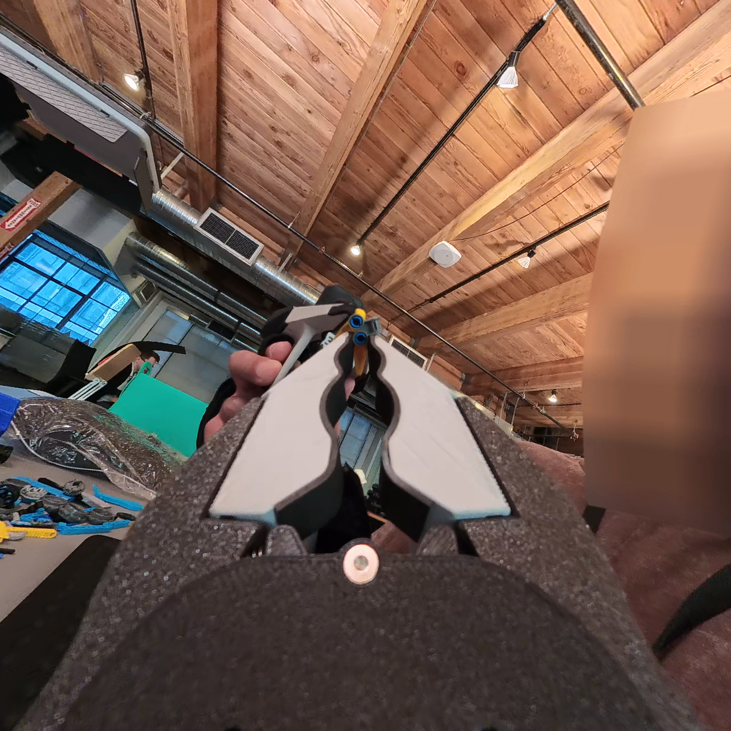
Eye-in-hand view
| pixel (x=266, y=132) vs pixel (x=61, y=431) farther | pixel (x=266, y=132) |
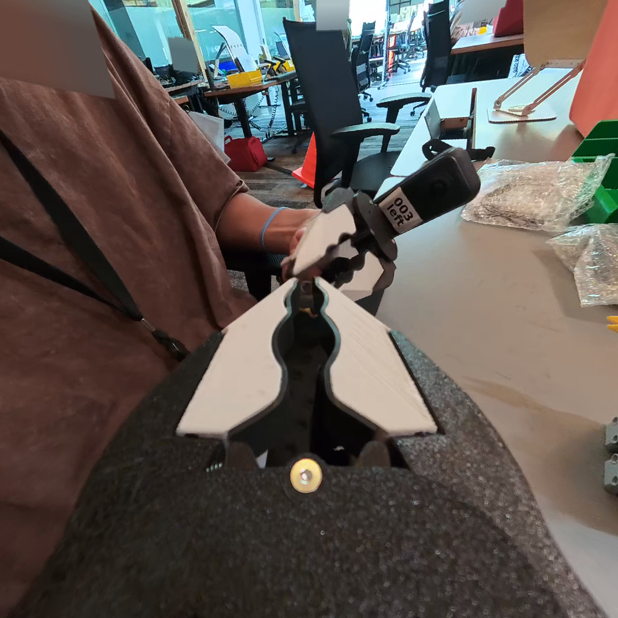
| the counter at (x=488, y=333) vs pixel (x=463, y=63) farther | pixel (x=463, y=63) |
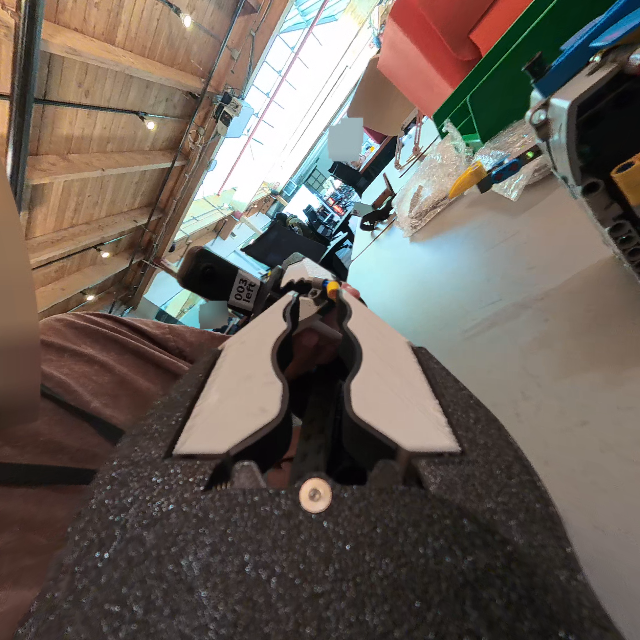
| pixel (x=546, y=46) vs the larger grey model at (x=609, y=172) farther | pixel (x=546, y=46) |
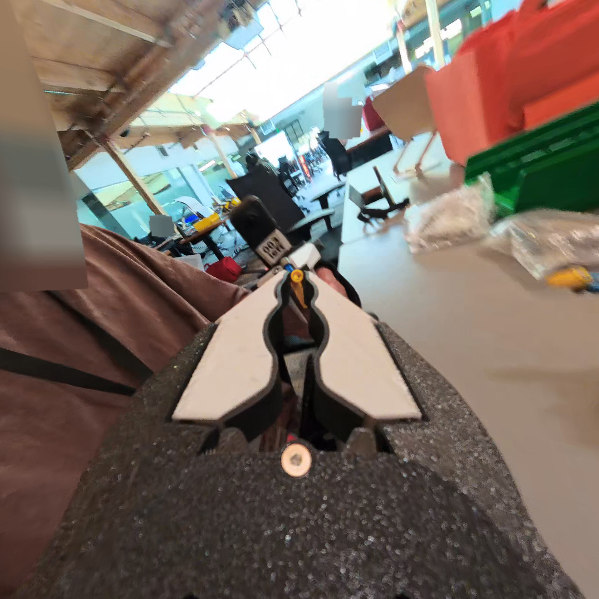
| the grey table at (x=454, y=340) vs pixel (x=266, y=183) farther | pixel (x=266, y=183) |
